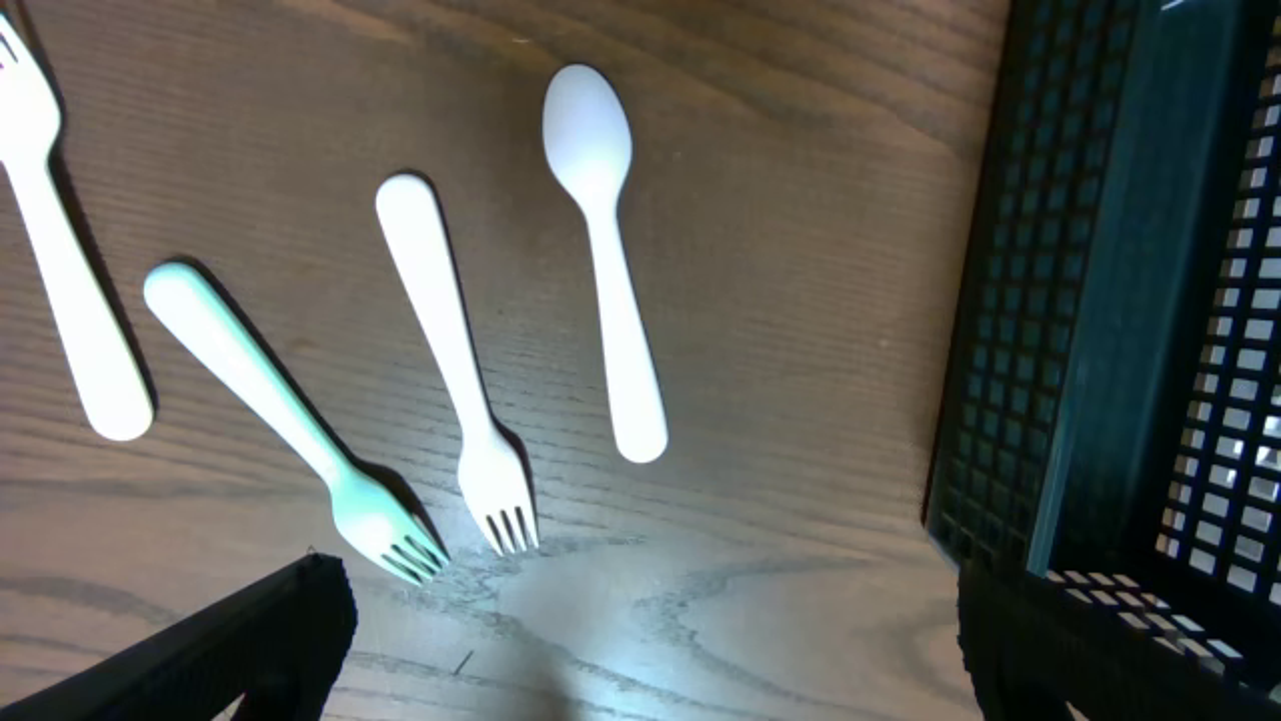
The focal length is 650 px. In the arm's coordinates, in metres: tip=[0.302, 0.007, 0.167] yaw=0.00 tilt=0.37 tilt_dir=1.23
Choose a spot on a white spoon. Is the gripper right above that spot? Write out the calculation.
White spoon: pixel (585, 121)
Spot straight below the gripper: (588, 394)
Offset right in the picture ≈ -0.002 m
Offset up in the picture ≈ 0.109 m
Picture right, in the arm's axes = (cos(yaw), sin(yaw)) = (cos(0.00), sin(0.00)) = (1.000, 0.000)
Picture up, in the arm's axes = (-sin(yaw), cos(yaw)) = (0.000, 1.000)
Move = offset right × picture right + offset up × picture up = -0.002 × (1.000, 0.000) + 0.109 × (0.000, 1.000) = (-0.002, 0.109) m
New position = tip + move = (0.302, 0.007) + (-0.002, 0.109) = (0.300, 0.116) m
Length of the move = √((-0.002)² + 0.109²) = 0.109 m
Lined up (within 0.02 m)? 0.109 ≥ 0.02, so no
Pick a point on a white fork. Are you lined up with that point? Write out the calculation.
White fork: pixel (491, 469)
Spot straight below the gripper: (588, 394)
Offset right in the picture ≈ -0.040 m
Offset up in the picture ≈ -0.031 m
Picture right, in the arm's axes = (cos(yaw), sin(yaw)) = (cos(0.00), sin(0.00)) = (1.000, 0.000)
Picture up, in the arm's axes = (-sin(yaw), cos(yaw)) = (0.000, 1.000)
Move = offset right × picture right + offset up × picture up = -0.040 × (1.000, 0.000) + (-0.031) × (0.000, 1.000) = (-0.040, -0.031) m
New position = tip + move = (0.302, 0.007) + (-0.040, -0.031) = (0.262, -0.024) m
Length of the move = √((-0.040)² + (-0.031)²) = 0.051 m
Lined up (within 0.02 m)? 0.051 ≥ 0.02, so no
